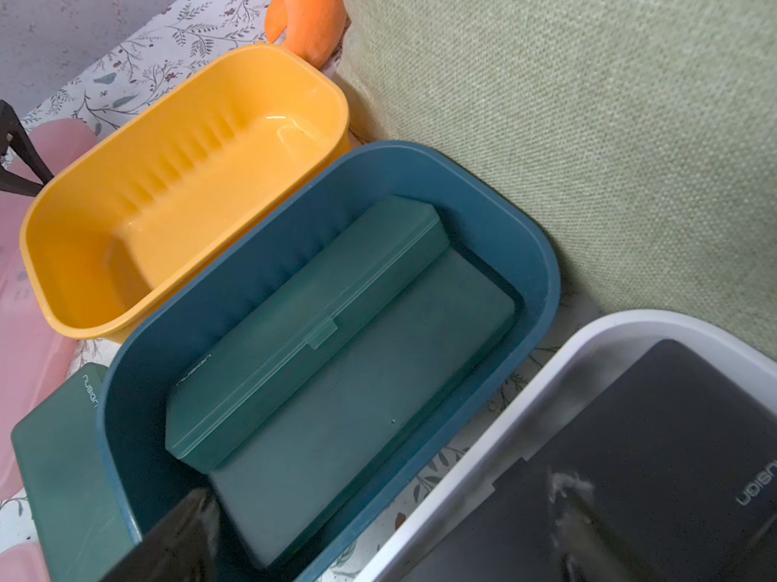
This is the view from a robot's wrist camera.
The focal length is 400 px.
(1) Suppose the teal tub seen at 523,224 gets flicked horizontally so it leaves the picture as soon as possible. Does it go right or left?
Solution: Right
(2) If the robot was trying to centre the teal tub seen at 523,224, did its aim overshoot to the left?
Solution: Yes
